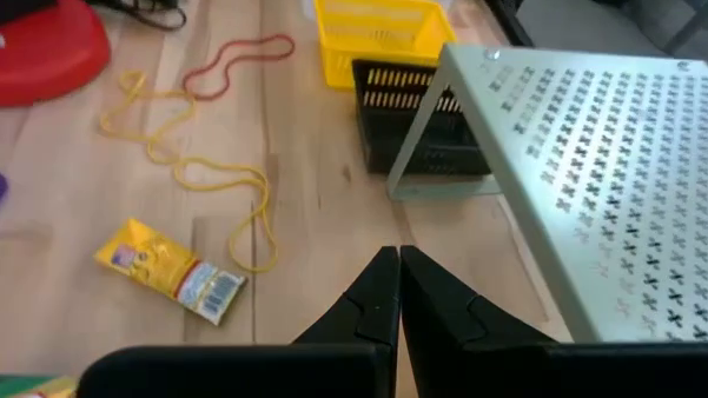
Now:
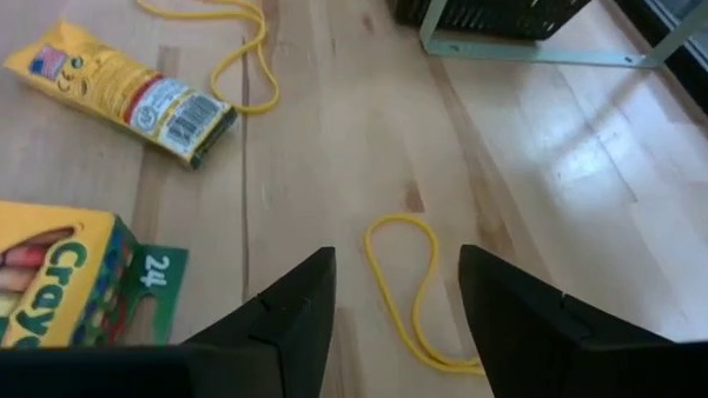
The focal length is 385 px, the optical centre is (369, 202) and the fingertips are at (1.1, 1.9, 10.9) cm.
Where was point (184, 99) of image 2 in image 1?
[213, 281]
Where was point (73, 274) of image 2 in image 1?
out of view
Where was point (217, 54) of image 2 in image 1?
[233, 220]
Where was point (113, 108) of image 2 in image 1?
[167, 288]
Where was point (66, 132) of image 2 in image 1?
[134, 300]
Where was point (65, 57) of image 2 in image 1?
[135, 252]
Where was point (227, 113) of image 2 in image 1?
[242, 284]
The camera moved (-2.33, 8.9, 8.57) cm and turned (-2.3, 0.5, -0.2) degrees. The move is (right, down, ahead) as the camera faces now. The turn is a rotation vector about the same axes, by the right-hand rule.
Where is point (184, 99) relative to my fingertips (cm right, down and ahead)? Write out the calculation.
In image 1: (213, 281)
Lens distortion: small
Corrected for the turn = (213, 281) rotated by (2.3, -0.5, 0.2) degrees = (210, 265)
Parallax in y = 265 − 99 = 166 px
Pixels from centre = 265 − 202 = 63 px
Depth = (focal length × move down − pixels from centre × move ahead) / parallax = (385 × 8.9 − 63 × 8.57) / 166 = (3426.5 − 539.91) / 166 = 2886.59 / 166 = 17.4 cm
Right of the camera = (x − centre x) × depth / focal length = (184 − 369) × 17.4 / 385 = -8.4 cm
Down from the camera = (y − centre y) × depth / focal length = (99 − 202) × 17.4 / 385 = -4.7 cm
From the fingertips = (right, down, depth) − fingertips = (-8.4, -4.7, 17.4) − (1.1, 1.9, 10.9) = (-9.5, -6.6, 6.5) cm
Between the fingers? no
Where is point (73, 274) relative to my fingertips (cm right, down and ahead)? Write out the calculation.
In image 1: out of view, so can't triangulate
Depth by eye ≈ 12.2 cm
Right of the camera = (x − centre x) × depth / focal length = (73 − 369) × 12.2 / 385 = -9.4 cm
Down from the camera = (y − centre y) × depth / focal length = (274 − 202) × 12.2 / 385 = 2.3 cm
From the fingertips = (right, down, depth) − fingertips = (-9.4, 2.3, 12.2) − (1.1, 1.9, 10.9) = (-10.5, 0.4, 1.3) cm
Between the fingers? no
